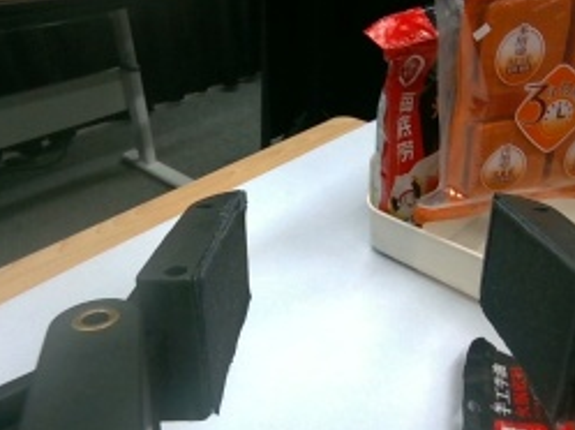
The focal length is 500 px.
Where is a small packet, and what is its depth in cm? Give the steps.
Location: (405, 167)
Opposite edges: (401, 13), (406, 221)
Span in pixels = √((406 - 401)² + (221 - 13)²) = 208 px
True span ≈ 16.7 cm
Distance = focal length × true span / span in pixels = 500 × 16.7 / 208 = 40.1 cm
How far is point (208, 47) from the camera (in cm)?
248.3
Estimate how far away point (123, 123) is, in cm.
231.4
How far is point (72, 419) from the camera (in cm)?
5.5
